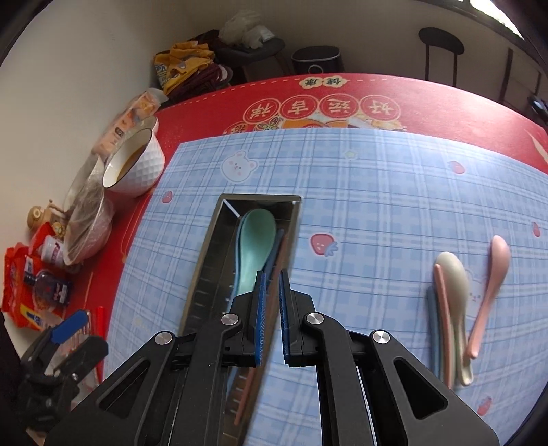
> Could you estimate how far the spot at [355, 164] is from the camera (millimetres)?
about 248 millimetres
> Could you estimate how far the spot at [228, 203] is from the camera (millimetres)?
about 238 millimetres
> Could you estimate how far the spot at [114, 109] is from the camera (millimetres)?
about 532 millimetres
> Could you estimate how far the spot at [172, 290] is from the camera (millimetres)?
about 252 millimetres
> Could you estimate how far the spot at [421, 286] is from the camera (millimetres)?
about 165 millimetres
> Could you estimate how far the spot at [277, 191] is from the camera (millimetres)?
about 266 millimetres
